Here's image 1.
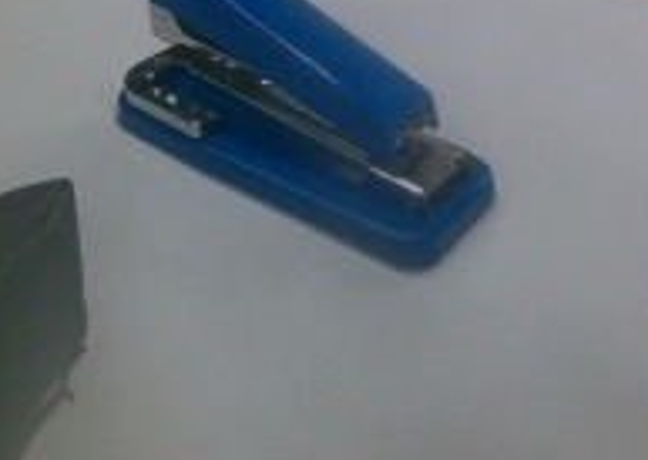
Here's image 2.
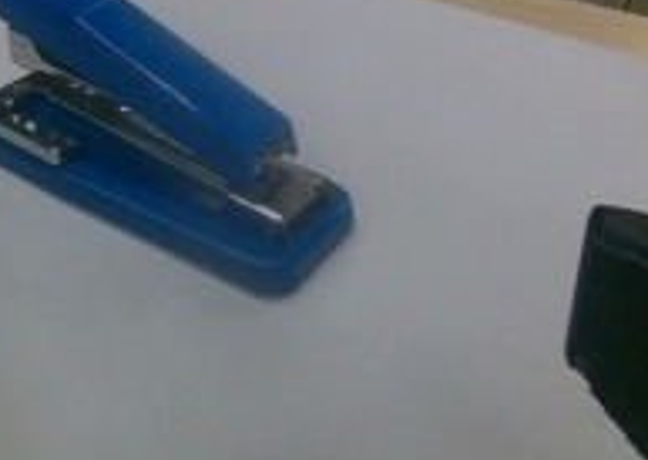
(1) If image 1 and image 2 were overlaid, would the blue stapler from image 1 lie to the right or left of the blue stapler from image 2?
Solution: right
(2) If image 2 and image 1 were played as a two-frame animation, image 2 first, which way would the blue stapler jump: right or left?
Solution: right
